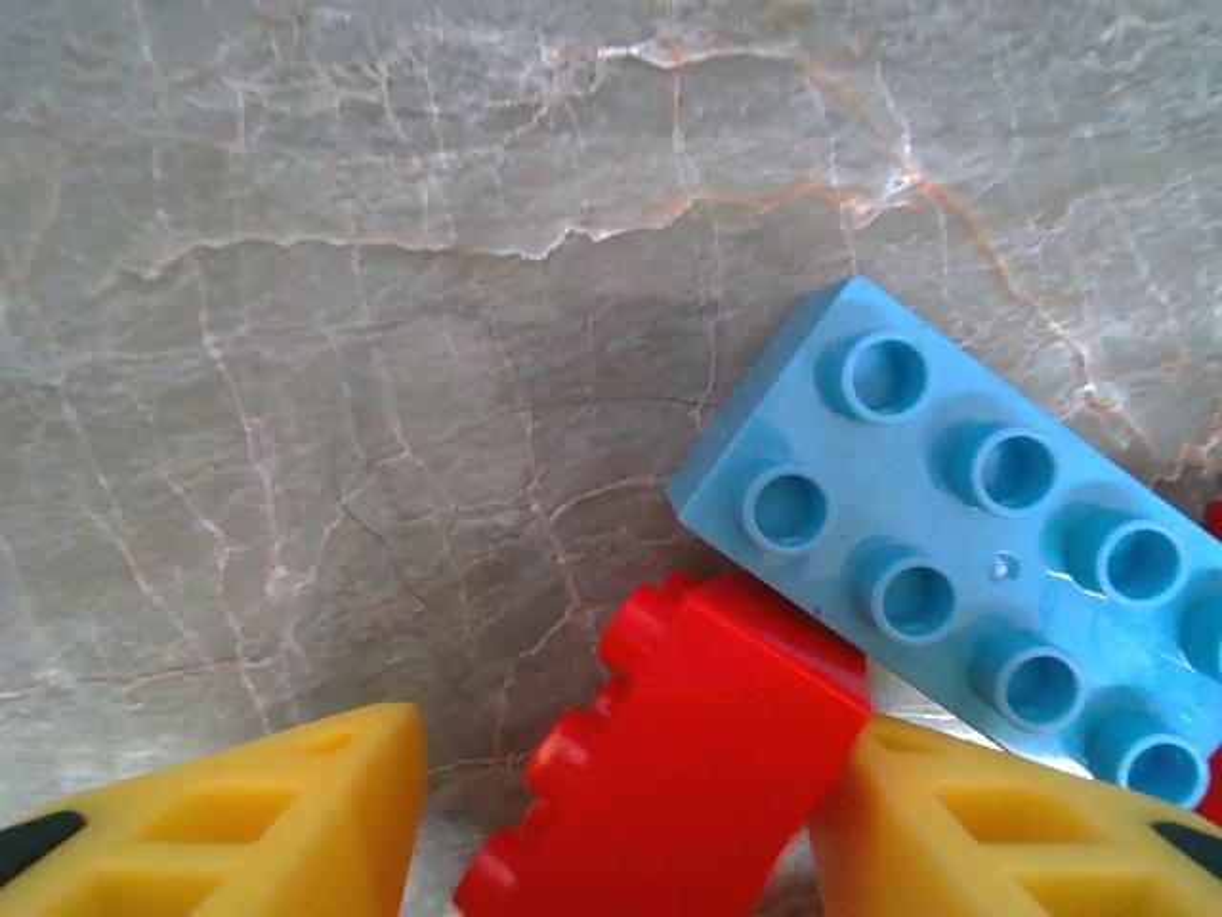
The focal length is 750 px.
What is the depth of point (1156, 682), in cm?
8.0
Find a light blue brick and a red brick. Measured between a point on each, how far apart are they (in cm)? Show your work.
Light blue brick: at (955, 554), depth ~ 7.9 cm
Red brick: at (697, 717), depth ~ 7.0 cm
Offset across the image ~ 3.2 cm
Depth offset = 7.9 - 7.0 = 0.9 cm
Total distance = sqrt(offset across the image**2 + depth offset**2) = sqrt(3.2**2 + 0.9**2) = 3.3 cm
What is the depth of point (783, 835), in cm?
7.1
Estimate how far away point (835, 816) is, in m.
0.081
